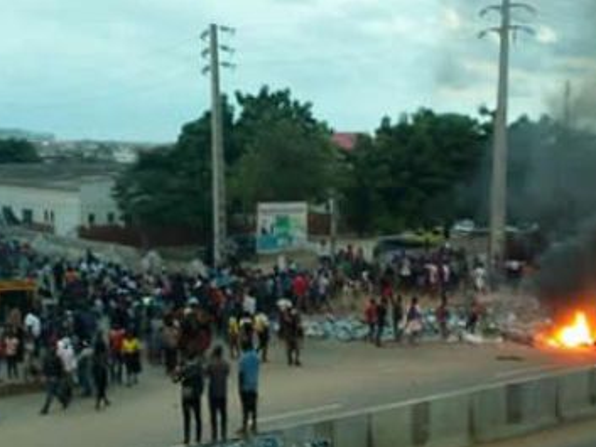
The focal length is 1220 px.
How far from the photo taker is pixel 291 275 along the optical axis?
34623mm

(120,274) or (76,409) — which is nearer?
(76,409)

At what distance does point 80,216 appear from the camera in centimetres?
6428

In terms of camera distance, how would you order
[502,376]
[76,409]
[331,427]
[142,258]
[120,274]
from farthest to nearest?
[142,258], [120,274], [502,376], [76,409], [331,427]

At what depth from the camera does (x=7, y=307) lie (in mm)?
28248

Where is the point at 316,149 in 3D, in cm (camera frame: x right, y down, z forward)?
(90, -357, 5895)

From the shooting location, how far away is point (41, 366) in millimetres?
23564

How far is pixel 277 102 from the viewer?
73152mm

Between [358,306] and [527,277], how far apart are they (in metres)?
6.33

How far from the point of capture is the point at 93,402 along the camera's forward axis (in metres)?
22.3

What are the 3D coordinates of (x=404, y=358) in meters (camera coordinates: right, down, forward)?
(2.52, 3.21, 28.86)

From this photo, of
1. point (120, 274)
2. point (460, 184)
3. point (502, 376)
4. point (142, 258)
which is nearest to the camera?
point (502, 376)

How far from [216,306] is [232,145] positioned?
37309 mm

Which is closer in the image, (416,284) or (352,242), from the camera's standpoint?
(416,284)

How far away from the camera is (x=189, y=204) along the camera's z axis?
58.0 meters

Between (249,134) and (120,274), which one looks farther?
(249,134)

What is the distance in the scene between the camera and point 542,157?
5377 centimetres

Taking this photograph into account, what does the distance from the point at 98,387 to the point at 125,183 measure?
39.4 metres

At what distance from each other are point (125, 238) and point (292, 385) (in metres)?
36.6

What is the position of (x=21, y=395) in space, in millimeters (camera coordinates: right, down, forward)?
(-5229, 3256, 23184)

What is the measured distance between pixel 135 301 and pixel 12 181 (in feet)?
146

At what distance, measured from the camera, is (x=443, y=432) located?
1853 centimetres

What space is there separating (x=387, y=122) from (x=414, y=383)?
38565 millimetres
